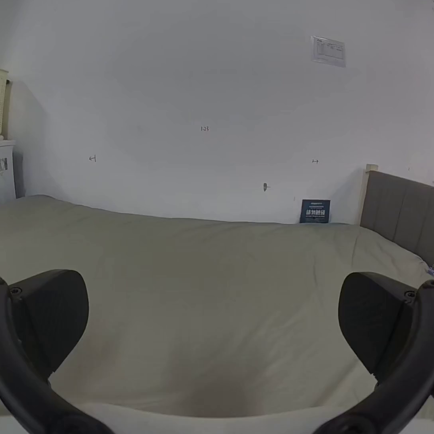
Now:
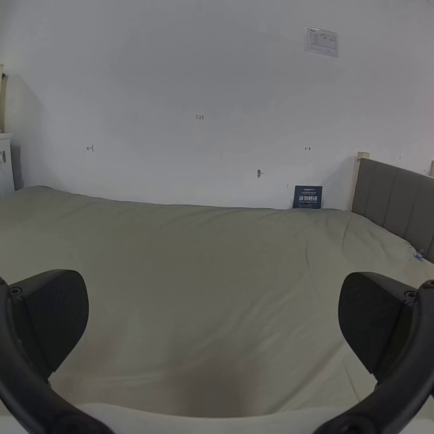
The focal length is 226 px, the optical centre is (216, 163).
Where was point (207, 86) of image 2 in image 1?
[213, 96]
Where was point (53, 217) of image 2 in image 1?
[53, 227]
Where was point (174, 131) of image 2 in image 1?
[178, 142]
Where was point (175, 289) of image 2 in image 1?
[175, 307]
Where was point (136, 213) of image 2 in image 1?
[137, 226]
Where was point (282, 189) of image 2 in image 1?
[288, 202]
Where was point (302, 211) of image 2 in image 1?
[309, 226]
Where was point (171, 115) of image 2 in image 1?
[175, 126]
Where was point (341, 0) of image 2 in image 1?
[347, 9]
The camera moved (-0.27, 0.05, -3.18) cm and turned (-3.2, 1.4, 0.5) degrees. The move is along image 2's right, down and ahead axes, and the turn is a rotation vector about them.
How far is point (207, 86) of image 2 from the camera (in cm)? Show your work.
Match in image 1: (213, 96)
Lens distortion: small
Without the rotation = (213, 96) rotated by (3.2, -1.4, -0.5) degrees = (207, 82)
Parallax in y = 82 - 86 = -4 px, too small to triangulate
Depth ≈ 114.5 cm
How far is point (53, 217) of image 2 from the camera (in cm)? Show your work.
Match in image 1: (53, 227)
Lens distortion: too large to triangulate
Depth ≈ 80.2 cm
